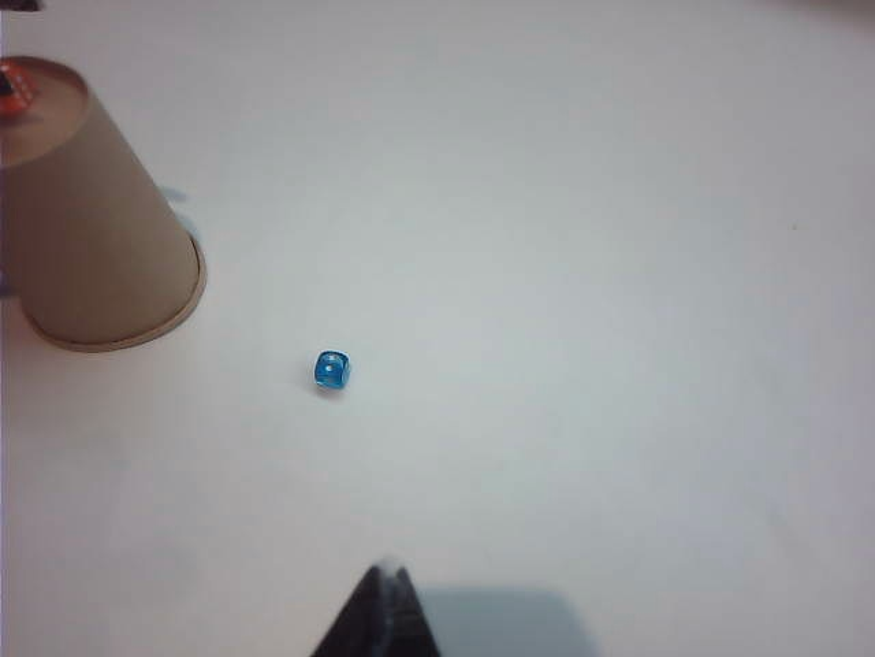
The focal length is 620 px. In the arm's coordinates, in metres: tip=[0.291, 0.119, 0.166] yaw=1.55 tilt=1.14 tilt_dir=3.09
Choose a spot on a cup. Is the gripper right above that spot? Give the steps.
Cup: pixel (89, 233)
Where the gripper would land: below the image
Gap right in the image ~ -0.112 m
Gap up in the image ~ 0.123 m
Image right, in the arm's axes = (cos(yaw), sin(yaw)) = (cos(1.55), sin(1.55)) = (0.021, 1.000)
Image up, in the arm's axes = (-sin(yaw), cos(yaw)) = (-1.000, 0.021)
Move = gap right * image right + gap up * image up = -0.112 * (0.021, 1.000) + 0.123 * (-1.000, 0.021) = (-0.125, -0.109) m
New position = tip + move = (0.291, 0.119) + (-0.125, -0.109) = (0.166, 0.010) m
Length of the move = sqrt((-0.125)**2 + (-0.109)**2) = 0.166 m
Lined up (within 0.02 m)? 0.166 >= 0.02, so no
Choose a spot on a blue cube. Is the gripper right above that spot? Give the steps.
Blue cube: pixel (332, 370)
Where the gripper would land: below the image
Gap right in the image ~ -0.030 m
Gap up in the image ~ 0.101 m
Image right, in the arm's axes = (cos(yaw), sin(yaw)) = (cos(1.55), sin(1.55)) = (0.021, 1.000)
Image up, in the arm's axes = (-sin(yaw), cos(yaw)) = (-1.000, 0.021)
Move = gap right * image right + gap up * image up = -0.030 * (0.021, 1.000) + 0.101 * (-1.000, 0.021) = (-0.102, -0.028) m
New position = tip + move = (0.291, 0.119) + (-0.102, -0.028) = (0.189, 0.091) m
Length of the move = sqrt((-0.102)**2 + (-0.028)**2) = 0.106 m
Lined up (within 0.02 m)? 0.106 >= 0.02, so no
